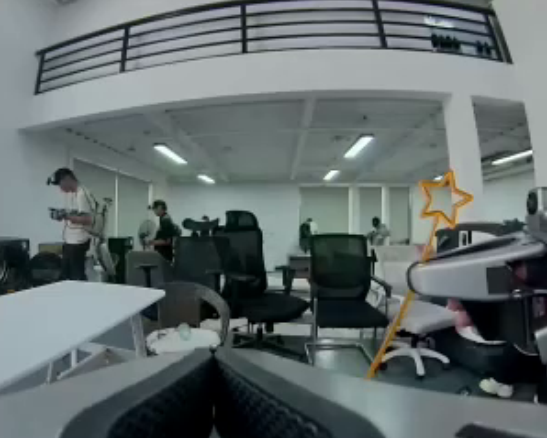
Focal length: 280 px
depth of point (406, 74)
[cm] From the viewpoint of this photo, point (406, 74) is 263 cm away.
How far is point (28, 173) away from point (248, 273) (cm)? In the real scene, point (28, 173) and point (248, 273) are separated by 369 cm, point to point.
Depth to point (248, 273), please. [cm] Point (248, 273) has a depth from the camera of 235 cm.
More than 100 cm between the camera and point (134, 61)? Yes.
